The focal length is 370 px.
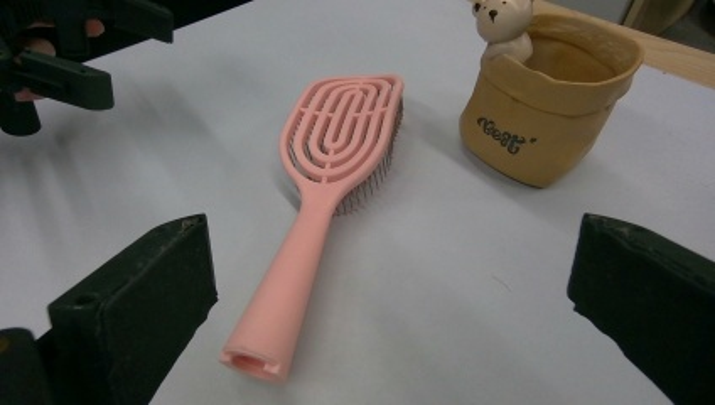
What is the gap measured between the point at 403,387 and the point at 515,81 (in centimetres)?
16.3

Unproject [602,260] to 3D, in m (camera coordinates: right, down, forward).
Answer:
(0.051, 0.012, 0.076)

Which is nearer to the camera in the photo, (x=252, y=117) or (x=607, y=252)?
(x=607, y=252)

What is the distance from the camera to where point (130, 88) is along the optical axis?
0.349 metres

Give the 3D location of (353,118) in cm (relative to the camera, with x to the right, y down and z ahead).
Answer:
(-0.2, -5.4, 24.0)

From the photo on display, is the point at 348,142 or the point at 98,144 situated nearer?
the point at 348,142

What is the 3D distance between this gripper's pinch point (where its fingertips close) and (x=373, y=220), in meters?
0.116

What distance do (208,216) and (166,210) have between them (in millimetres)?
32

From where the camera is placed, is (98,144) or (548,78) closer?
(548,78)

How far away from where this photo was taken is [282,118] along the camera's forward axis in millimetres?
300

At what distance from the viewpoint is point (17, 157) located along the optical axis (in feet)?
0.964

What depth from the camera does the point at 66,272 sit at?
22.1 centimetres

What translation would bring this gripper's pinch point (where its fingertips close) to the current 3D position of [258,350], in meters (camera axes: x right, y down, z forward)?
(-0.050, 0.055, 0.040)

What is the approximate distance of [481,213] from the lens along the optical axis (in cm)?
22.5

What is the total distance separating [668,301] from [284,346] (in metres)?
0.132

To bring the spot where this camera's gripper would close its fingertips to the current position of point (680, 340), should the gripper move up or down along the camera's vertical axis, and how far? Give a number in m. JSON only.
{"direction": "down", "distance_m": 0.018}

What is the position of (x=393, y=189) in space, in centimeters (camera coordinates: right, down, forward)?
(2.4, -0.8, 24.3)

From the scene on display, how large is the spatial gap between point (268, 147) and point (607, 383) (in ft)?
0.809

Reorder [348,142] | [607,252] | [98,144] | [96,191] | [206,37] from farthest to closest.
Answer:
[206,37] > [98,144] > [96,191] > [348,142] > [607,252]

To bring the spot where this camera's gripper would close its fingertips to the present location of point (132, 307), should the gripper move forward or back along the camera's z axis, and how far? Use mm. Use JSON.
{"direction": "back", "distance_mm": 50}

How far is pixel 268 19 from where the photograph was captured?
0.421m

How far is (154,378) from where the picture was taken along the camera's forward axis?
0.068 metres

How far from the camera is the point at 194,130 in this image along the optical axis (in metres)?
0.300

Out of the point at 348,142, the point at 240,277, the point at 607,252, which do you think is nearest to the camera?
the point at 607,252

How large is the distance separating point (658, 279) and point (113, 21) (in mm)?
336

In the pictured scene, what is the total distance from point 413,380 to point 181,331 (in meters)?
0.125

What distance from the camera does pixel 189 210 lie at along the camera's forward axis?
24.6 cm
